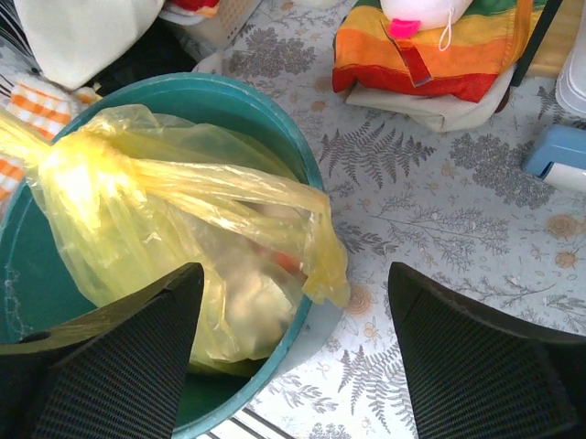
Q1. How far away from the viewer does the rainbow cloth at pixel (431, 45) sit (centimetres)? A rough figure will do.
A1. About 46 cm

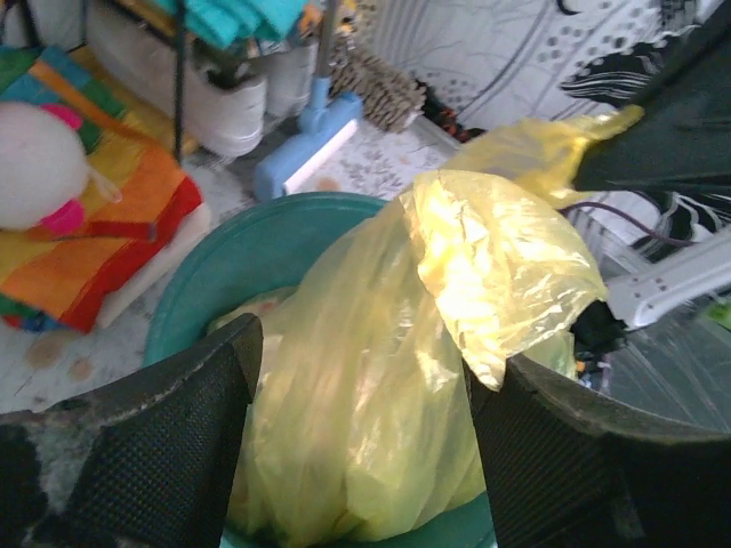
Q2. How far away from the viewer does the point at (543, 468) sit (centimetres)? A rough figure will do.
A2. About 8 cm

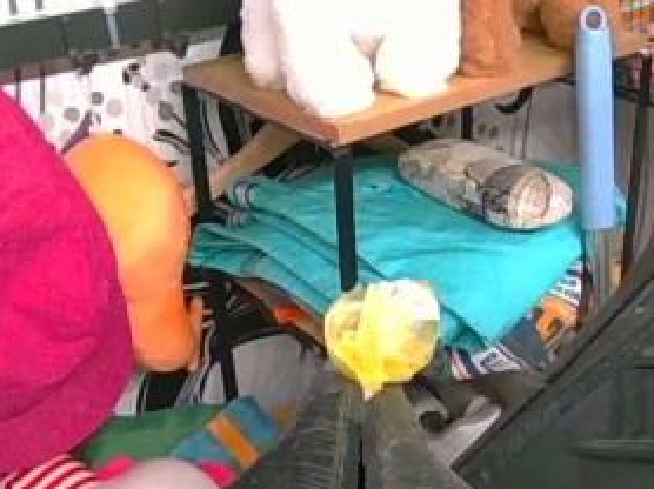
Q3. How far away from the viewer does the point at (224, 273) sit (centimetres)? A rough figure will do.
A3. About 75 cm

